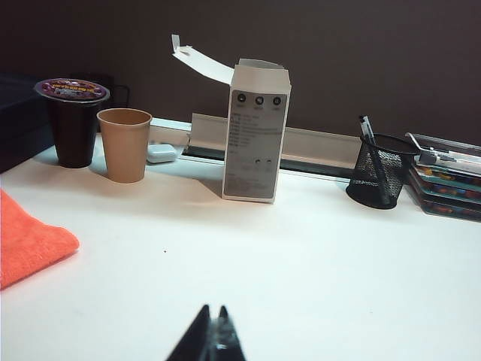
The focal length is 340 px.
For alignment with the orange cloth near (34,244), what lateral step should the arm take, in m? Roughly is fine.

0.20 m left.

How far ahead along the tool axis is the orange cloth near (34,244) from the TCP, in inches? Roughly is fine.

Approximately 8 in.

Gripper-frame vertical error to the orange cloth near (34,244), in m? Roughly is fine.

0.14 m down.

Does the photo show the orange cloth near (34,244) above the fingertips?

Yes.

